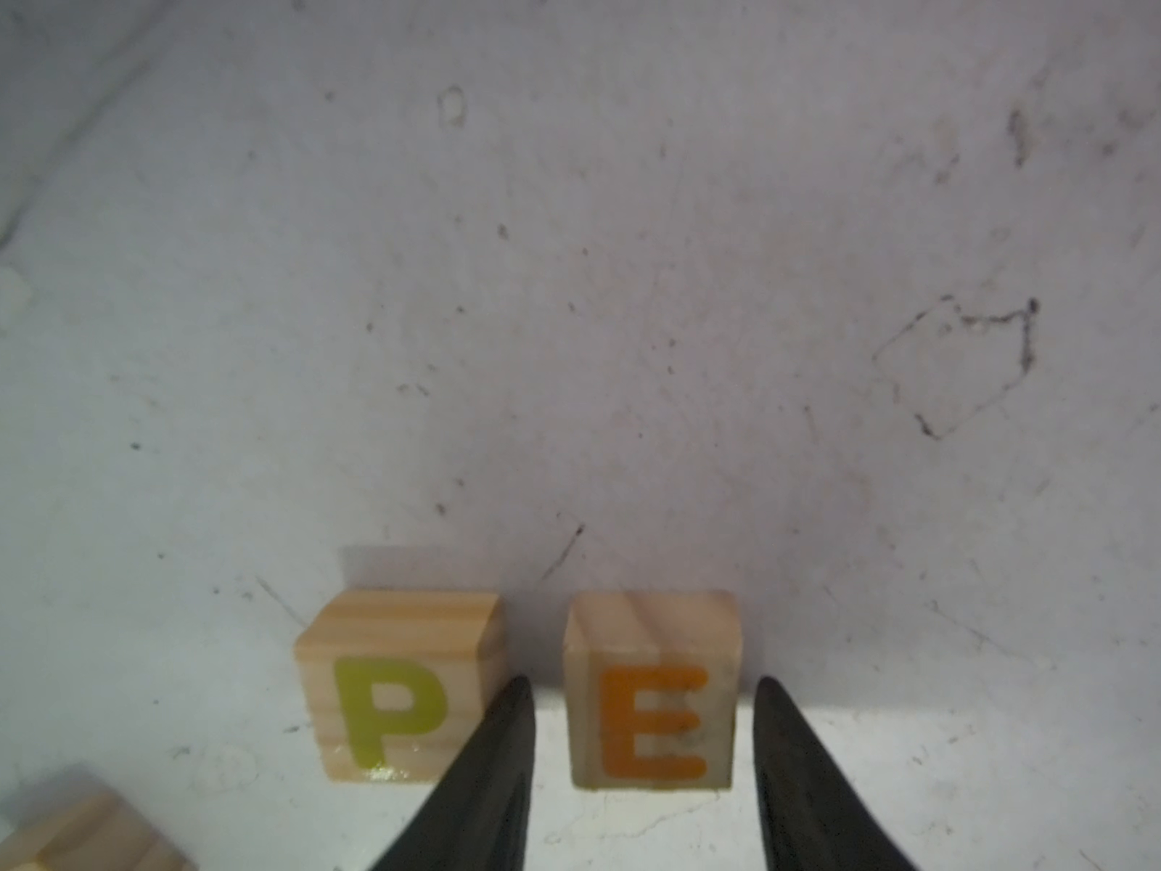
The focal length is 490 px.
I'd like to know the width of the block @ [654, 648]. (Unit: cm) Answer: 2.9 cm
